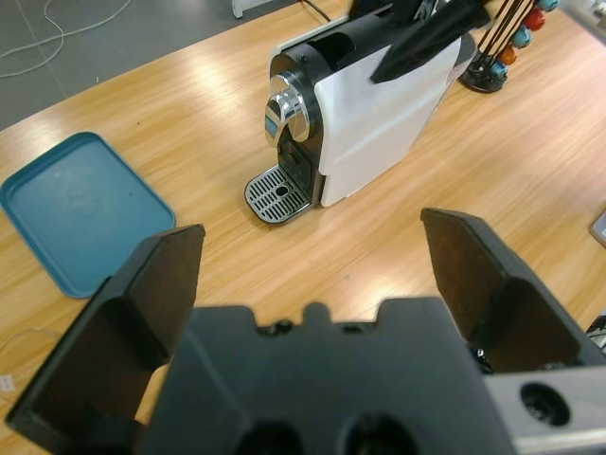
For this image, determine the depth of the point at (469,138).
That's 50.9 centimeters.
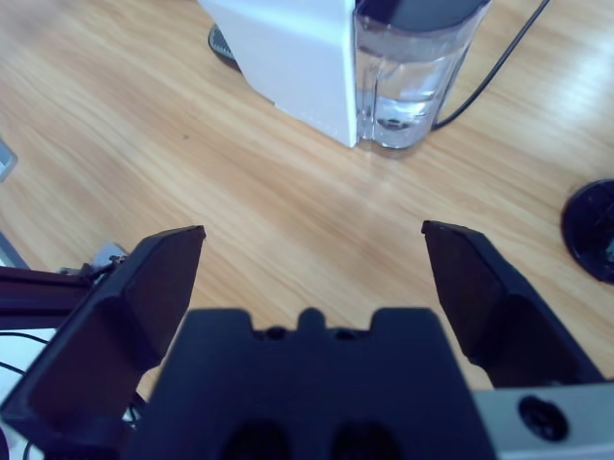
For this image, determine the depth of the point at (22,191).
That's 44.4 centimeters.
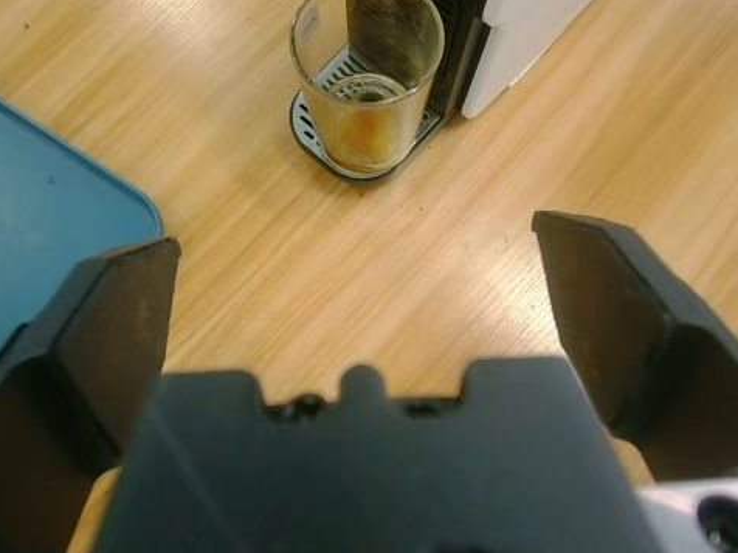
For this image, determine the depth of the point at (321,115).
That's 23.7 centimeters.
